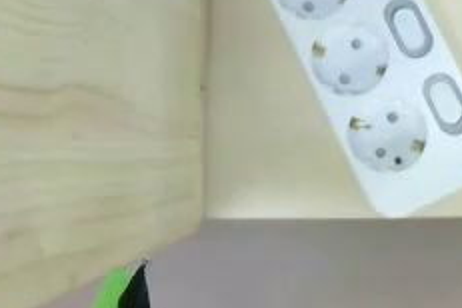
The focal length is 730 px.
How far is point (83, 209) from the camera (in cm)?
22.0
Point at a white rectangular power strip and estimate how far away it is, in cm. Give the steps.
Pixel: (411, 127)
Edges: (306, 70), (428, 9)
Size in pixels = √((428 − 306)² + (70 − 9)²) = 136 px
Actual size ≈ 6.6 cm
Distance from the camera = focal length × actual size ÷ size in pixels = 730 × 6.6 ÷ 136 = 35.4 cm
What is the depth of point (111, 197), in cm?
24.5
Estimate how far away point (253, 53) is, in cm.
39.2
